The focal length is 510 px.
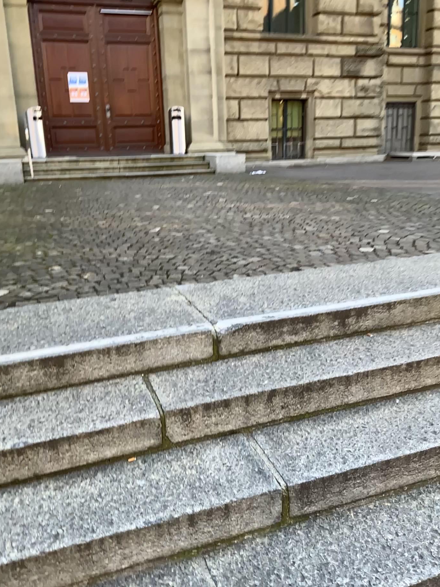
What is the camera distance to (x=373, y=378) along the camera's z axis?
212cm

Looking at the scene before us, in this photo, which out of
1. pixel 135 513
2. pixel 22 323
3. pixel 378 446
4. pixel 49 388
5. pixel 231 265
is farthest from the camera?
pixel 231 265

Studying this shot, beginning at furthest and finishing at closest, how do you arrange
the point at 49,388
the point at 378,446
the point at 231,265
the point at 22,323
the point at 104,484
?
the point at 231,265, the point at 22,323, the point at 49,388, the point at 378,446, the point at 104,484

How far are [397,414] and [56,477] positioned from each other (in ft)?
4.22

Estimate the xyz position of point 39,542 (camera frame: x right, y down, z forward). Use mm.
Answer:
(-506, 697, 1445)

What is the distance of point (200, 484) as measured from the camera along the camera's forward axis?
65.4 inches

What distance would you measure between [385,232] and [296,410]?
2.49 metres

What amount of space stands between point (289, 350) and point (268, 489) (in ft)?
2.39

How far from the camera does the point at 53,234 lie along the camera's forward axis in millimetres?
4360

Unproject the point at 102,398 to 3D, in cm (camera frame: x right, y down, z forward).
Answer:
(-44, 39, 192)

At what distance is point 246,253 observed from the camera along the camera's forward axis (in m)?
3.54

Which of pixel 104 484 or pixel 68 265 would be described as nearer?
pixel 104 484

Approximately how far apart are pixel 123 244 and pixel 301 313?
2011mm

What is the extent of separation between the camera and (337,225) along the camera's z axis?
4.39 meters

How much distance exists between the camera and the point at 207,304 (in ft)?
8.17

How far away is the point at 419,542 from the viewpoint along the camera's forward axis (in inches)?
63.1

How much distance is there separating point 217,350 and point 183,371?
0.20 meters

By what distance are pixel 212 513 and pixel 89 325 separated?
3.35ft

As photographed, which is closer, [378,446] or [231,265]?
[378,446]

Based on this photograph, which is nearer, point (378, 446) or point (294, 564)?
point (294, 564)

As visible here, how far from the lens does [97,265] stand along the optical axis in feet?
10.9

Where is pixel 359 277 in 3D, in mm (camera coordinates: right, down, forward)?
(783, -88, 2881)

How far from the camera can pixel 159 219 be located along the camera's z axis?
4866mm
